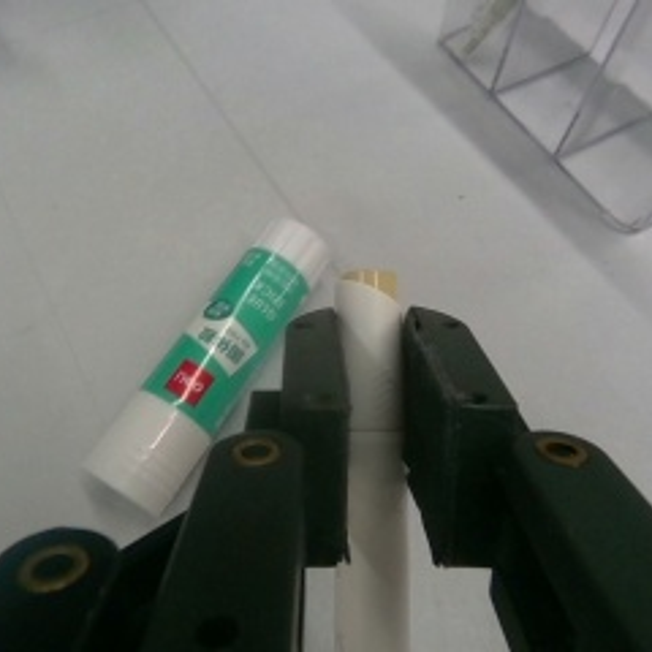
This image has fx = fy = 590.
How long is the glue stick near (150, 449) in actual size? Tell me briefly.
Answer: Estimated 3.7 in.
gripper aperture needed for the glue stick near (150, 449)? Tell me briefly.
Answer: Approximately 0.9 in.
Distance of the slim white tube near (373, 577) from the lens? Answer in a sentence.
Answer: It's 3.3 in away.
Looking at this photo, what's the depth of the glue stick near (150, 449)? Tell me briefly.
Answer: Somewhere near 6.1 in.
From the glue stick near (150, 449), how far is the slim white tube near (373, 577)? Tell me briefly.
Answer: Somewhere around 3.4 in.
